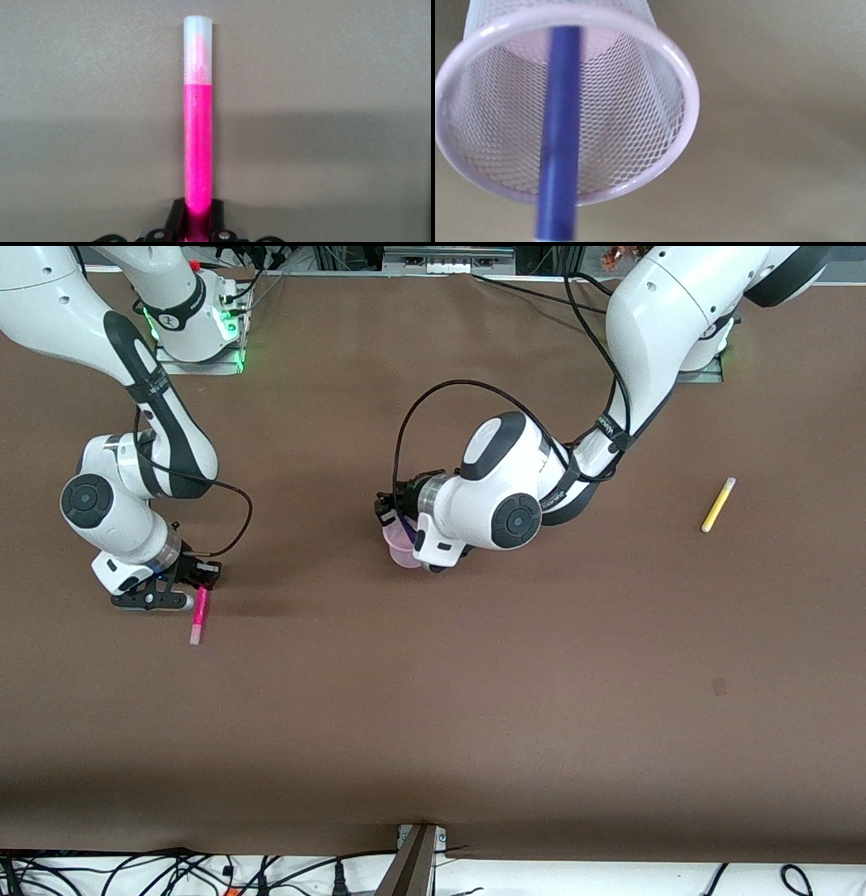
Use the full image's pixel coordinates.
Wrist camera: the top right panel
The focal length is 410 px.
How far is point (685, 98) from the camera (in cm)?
13.9
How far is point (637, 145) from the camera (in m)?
0.169
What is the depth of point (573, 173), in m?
0.140
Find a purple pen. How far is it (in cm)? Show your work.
Pixel: (560, 134)
Edges: (542, 139), (579, 141)
Apparent size = √((579 − 542)² + (141 − 139)²) = 37 px
Real size ≈ 1.3 cm
Distance = focal length × real size ÷ apparent size = 410 × 1.3 ÷ 37 = 14.4 cm
